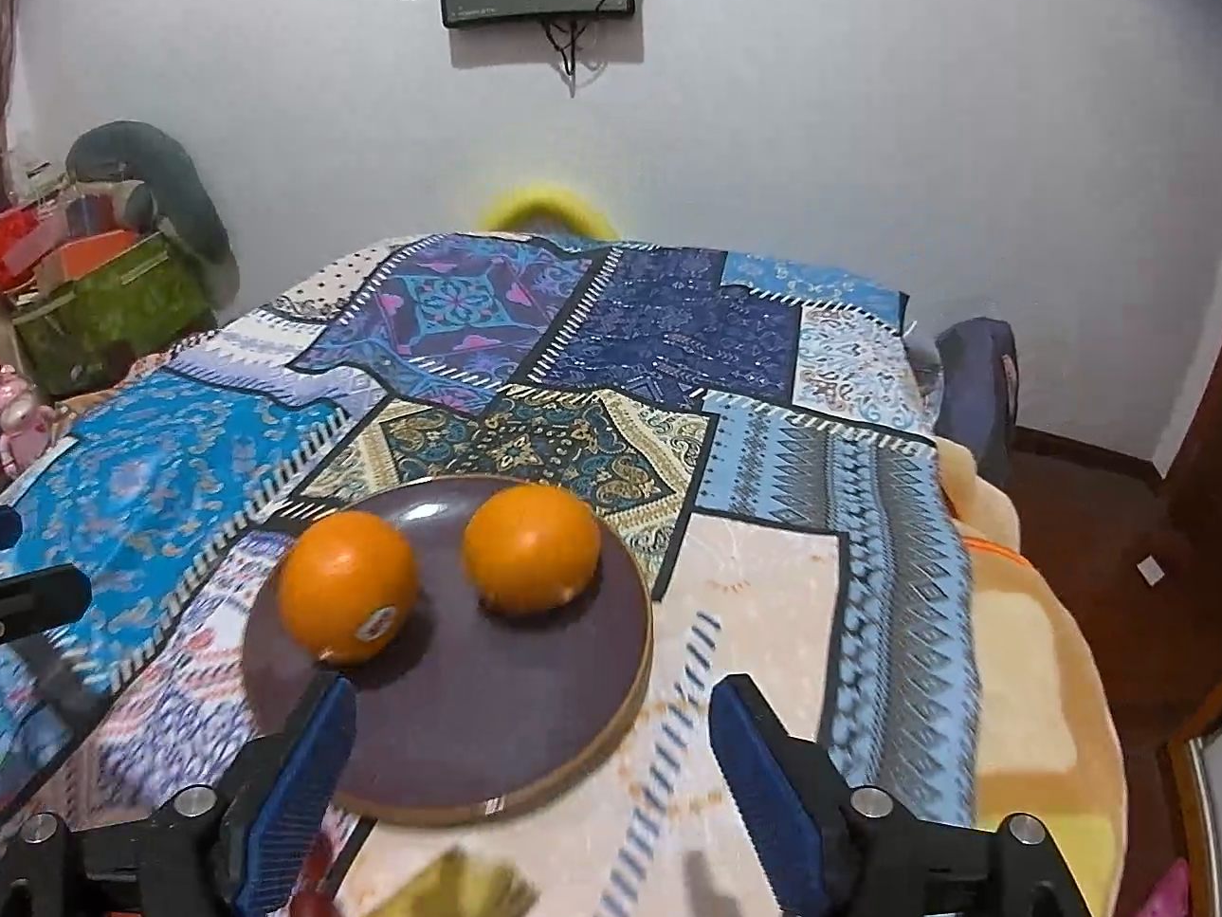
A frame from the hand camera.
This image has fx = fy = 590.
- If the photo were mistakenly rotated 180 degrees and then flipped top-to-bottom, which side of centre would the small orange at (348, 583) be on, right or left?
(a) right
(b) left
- (a) right
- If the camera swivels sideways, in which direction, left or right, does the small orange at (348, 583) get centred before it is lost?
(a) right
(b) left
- (b) left
